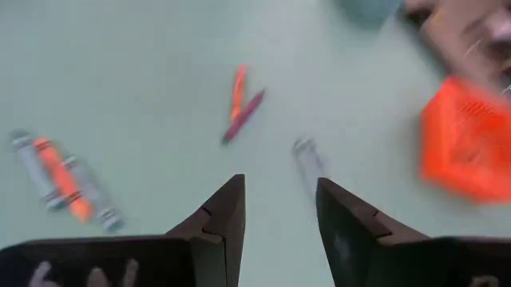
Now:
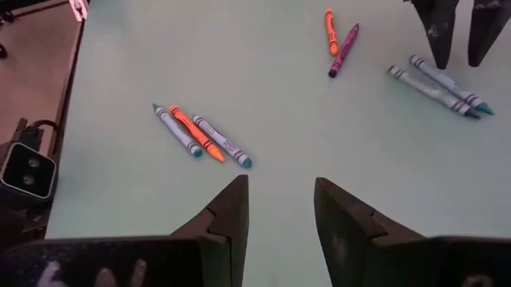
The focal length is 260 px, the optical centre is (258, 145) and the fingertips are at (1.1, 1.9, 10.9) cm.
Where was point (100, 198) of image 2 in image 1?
out of view
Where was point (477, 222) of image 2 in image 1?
out of view
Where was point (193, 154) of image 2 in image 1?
[51, 208]
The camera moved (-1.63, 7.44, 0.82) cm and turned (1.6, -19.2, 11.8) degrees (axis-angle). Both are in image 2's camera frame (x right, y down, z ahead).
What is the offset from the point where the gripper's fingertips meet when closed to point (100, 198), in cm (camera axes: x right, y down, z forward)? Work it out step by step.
Same point in image 1: out of view, so can't triangulate
Estimated depth ≈ 23.4 cm
Right of the camera ≈ -14.5 cm
Down from the camera ≈ 4.9 cm
Offset = (right, down, depth) - fingertips = (-14.5, 4.9, 23.4) - (1.1, 1.9, 10.9) = (-15.6, 3.0, 12.5) cm
If I closed now, would that point be between the fingertips? no
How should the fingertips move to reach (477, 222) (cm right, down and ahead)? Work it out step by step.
Same point in image 1: out of view, so can't triangulate
Estimated depth ≈ 17.7 cm
Right of the camera ≈ 15.1 cm
Down from the camera ≈ 5.4 cm
Offset = (right, down, depth) - fingertips = (15.1, 5.4, 17.7) - (1.1, 1.9, 10.9) = (14.0, 3.5, 6.8) cm
If I closed now, would that point be between the fingertips? no
